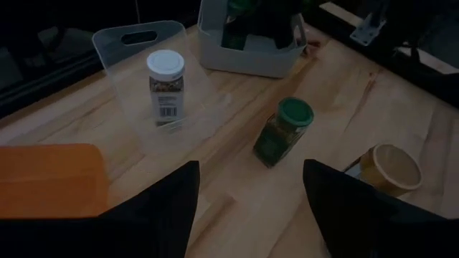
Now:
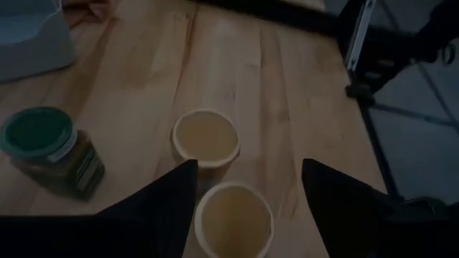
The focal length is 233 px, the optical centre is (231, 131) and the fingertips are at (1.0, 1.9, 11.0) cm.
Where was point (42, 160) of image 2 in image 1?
[289, 127]
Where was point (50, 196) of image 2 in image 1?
[249, 153]
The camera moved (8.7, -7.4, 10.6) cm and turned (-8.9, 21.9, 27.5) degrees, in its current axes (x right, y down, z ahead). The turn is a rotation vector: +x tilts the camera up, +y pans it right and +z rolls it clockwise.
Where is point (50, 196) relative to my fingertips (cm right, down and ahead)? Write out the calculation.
In image 1: (249, 153)
Lens distortion: small
Without the rotation = (249, 153) rotated by (8.9, -21.9, -27.5) degrees = (161, 128)
Shift in x = 161 - 50 = 111 px
Pixels from centre = 161 - 231 = -70 px
Depth = (focal length · move right - pixels from centre · move ahead) / shift = (233 · 8.7 - (-70) · 10.6) / 111 = (2027.1 - (-742)) / 111 = 2769.1 / 111 = 24.9 cm
Right of the camera ≈ -19.5 cm
Down from the camera ≈ 7.2 cm
Offset = (right, down, depth) - fingertips = (-19.5, 7.2, 24.9) - (1.0, 1.9, 11.0) = (-20.5, 5.3, 13.9) cm
Is that point where the fingertips would close? no
